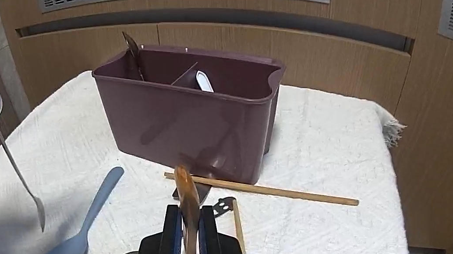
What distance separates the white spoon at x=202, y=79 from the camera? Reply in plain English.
Its depth is about 28.4 cm.
